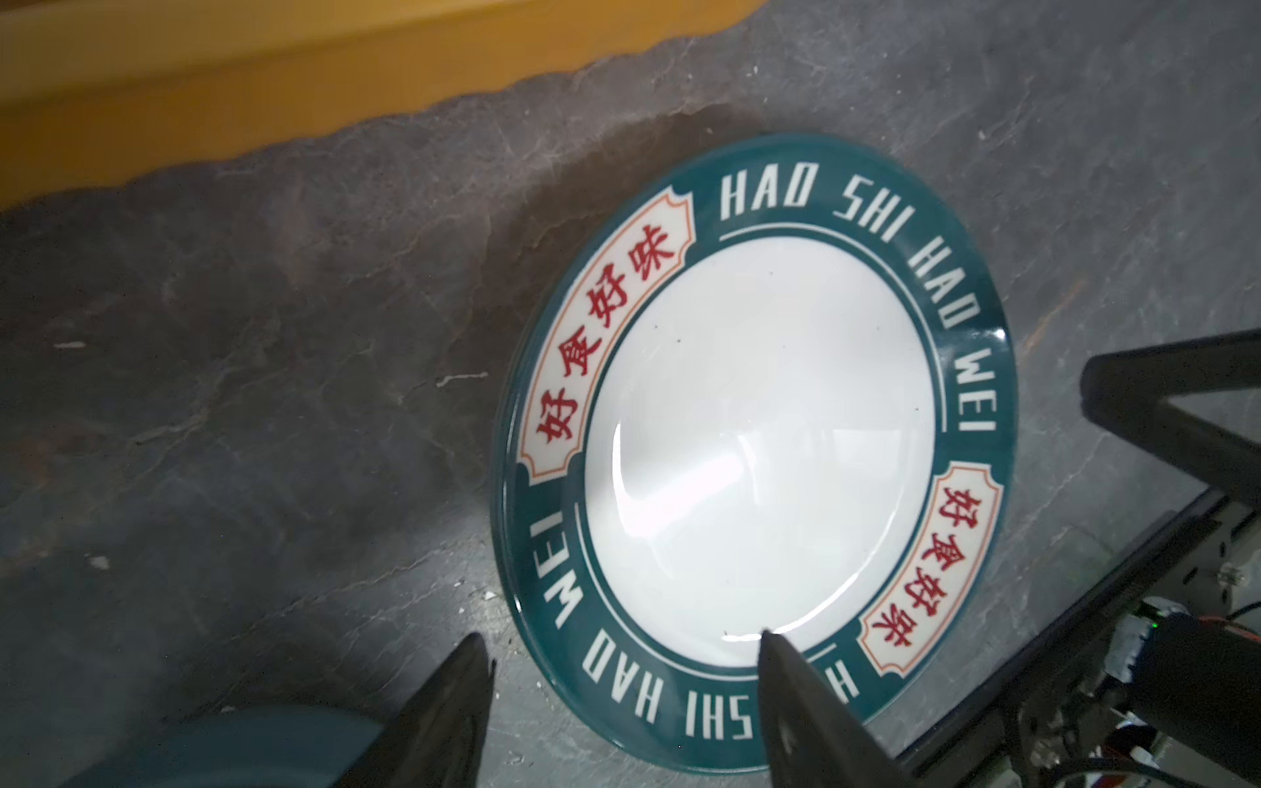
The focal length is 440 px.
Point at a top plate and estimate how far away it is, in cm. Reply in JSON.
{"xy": [755, 447], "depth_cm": 16.0}
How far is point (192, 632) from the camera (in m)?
0.124
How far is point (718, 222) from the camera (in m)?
0.140
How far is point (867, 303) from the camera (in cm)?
16.5
